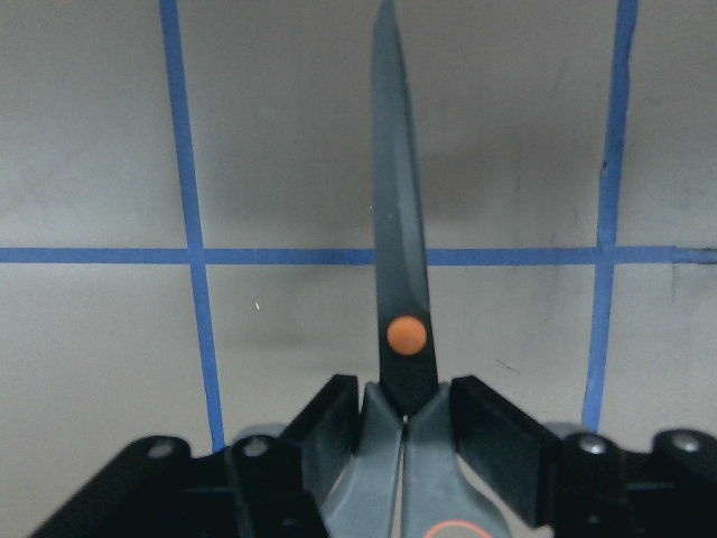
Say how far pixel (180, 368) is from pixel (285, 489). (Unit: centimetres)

25.3 centimetres

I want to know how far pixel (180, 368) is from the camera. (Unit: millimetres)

322 millimetres

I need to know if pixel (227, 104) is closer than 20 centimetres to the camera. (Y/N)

N

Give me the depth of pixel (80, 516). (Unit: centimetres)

8.3 centimetres

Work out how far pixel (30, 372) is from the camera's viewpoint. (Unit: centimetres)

33.1 centimetres

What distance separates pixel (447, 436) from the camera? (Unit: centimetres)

13.5 centimetres

